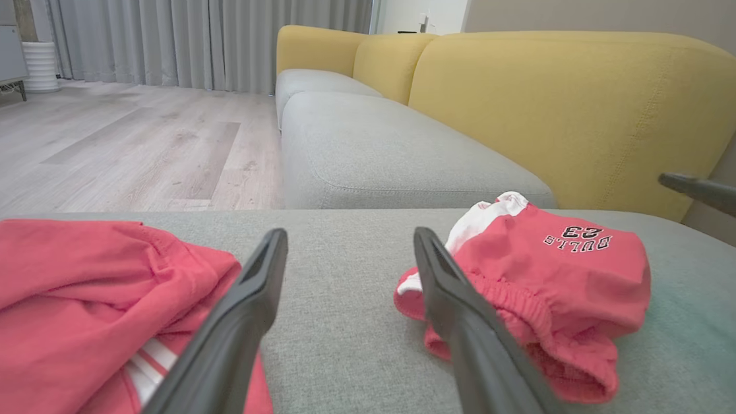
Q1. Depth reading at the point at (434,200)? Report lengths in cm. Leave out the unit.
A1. 62.4

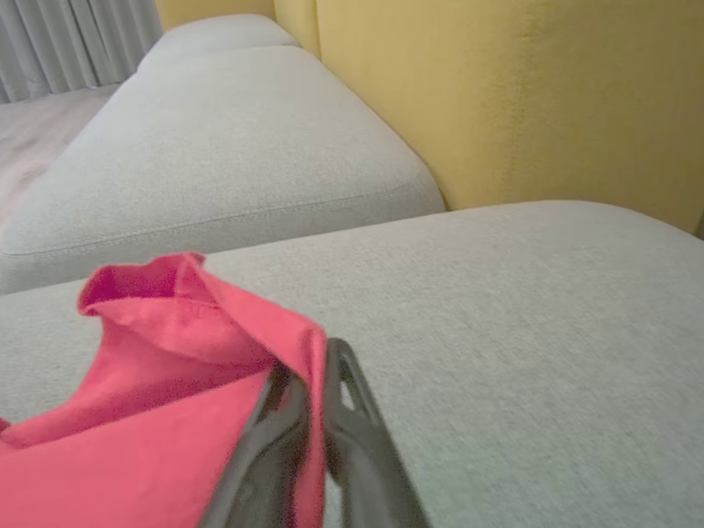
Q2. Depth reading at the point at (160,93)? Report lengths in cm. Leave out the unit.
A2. 89.9

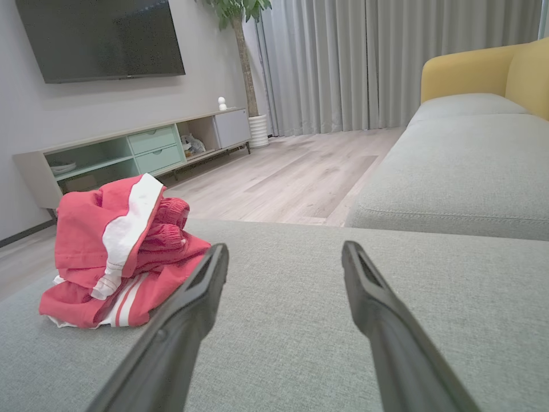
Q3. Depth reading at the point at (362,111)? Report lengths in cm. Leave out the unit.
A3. 346.8

